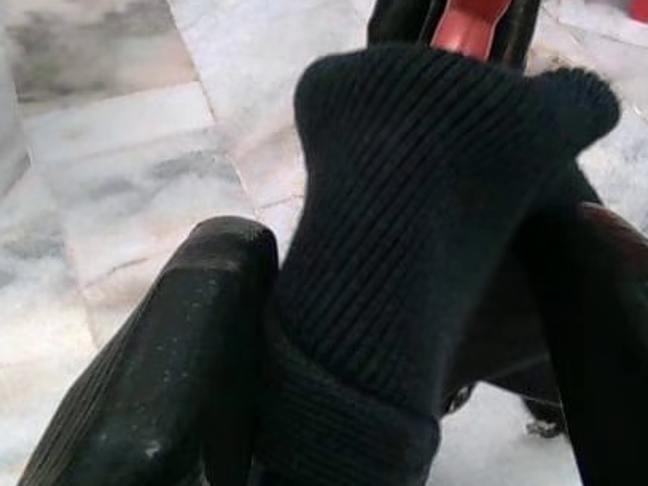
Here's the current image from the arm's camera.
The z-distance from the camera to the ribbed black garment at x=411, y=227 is 7.2 centimetres.
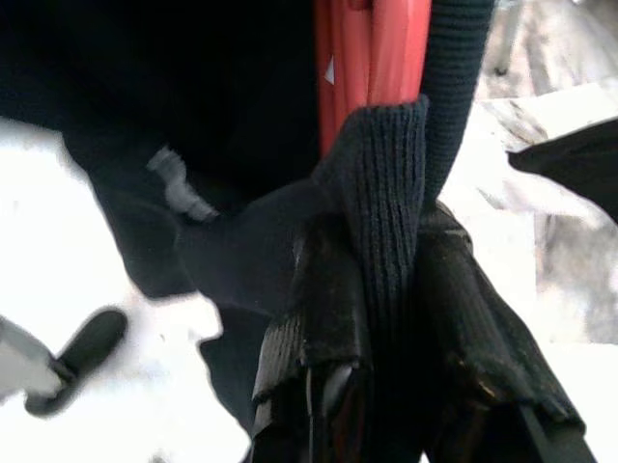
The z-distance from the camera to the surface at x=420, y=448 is 6.3 centimetres.
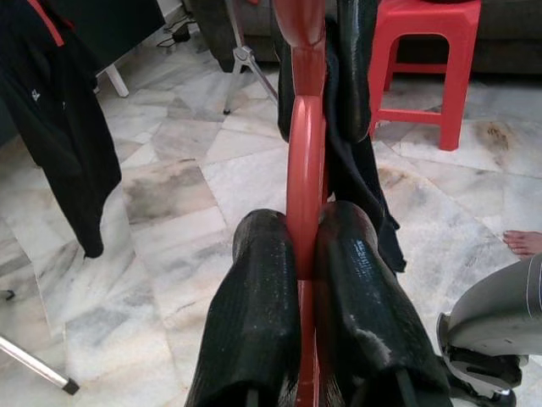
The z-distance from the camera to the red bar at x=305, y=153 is 8.8 centimetres.
